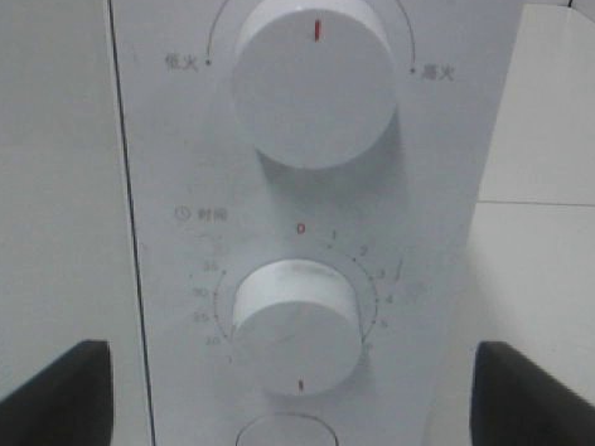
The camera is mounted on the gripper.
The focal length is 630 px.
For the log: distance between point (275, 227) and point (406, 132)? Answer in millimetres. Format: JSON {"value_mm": 43}
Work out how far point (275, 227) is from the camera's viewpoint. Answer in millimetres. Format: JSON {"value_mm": 172}
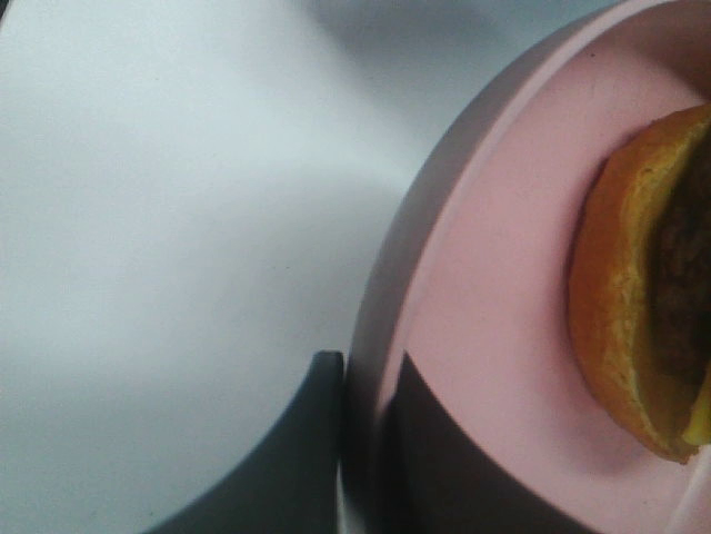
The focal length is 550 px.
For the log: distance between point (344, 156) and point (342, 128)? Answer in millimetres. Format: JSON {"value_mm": 14}
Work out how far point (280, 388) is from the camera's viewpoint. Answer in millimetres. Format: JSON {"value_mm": 276}
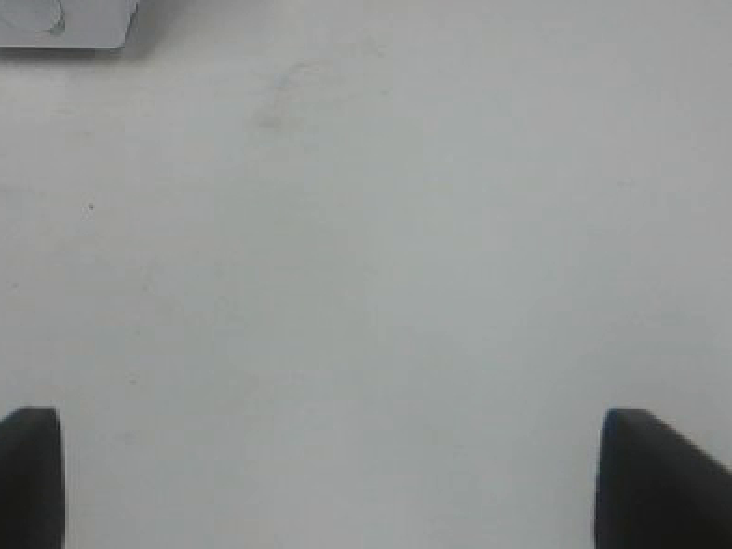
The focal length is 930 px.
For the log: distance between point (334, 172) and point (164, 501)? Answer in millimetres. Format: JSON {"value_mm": 187}
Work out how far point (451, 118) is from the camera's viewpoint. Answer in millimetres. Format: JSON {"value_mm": 500}
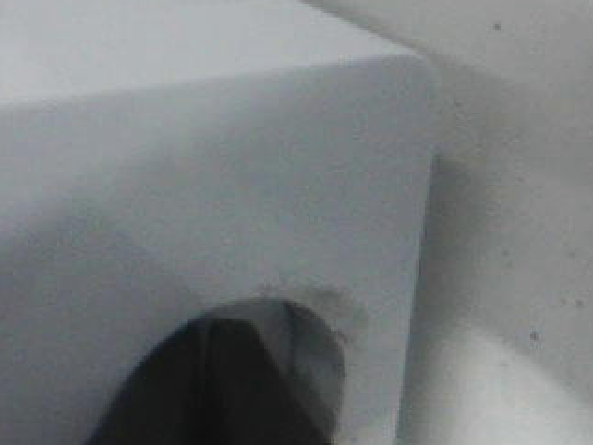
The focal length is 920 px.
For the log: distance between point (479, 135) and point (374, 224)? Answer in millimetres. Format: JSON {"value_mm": 28}
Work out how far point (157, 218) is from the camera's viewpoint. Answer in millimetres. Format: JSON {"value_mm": 98}
